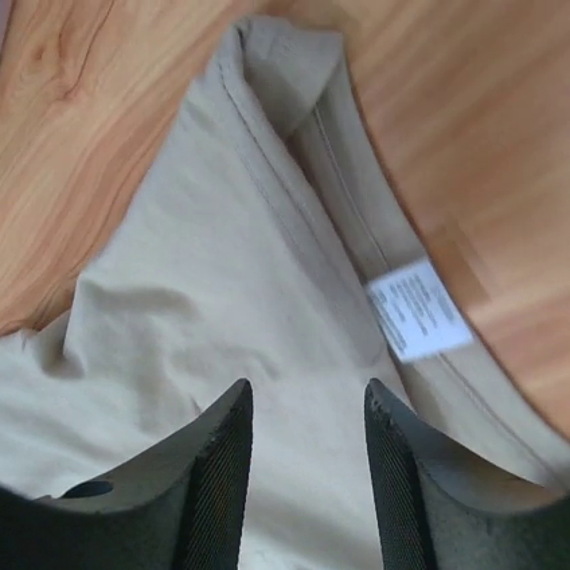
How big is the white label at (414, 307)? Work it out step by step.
True span ~ 3.0 cm
Edges: (396, 270), (437, 352)
Span in the image = sqrt((437 - 396)**2 + (352 - 270)**2) = 92 px
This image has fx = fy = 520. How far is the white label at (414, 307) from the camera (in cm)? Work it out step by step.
Depth = focal length * true span / span in the image = 520 * 3.0 / 92 = 17.0 cm
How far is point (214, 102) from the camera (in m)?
0.15
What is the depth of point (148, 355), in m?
0.23
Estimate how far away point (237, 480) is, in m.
0.11
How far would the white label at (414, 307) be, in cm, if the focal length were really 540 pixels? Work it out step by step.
Depth = focal length * true span / span in the image = 540 * 3.0 / 92 = 17.6 cm
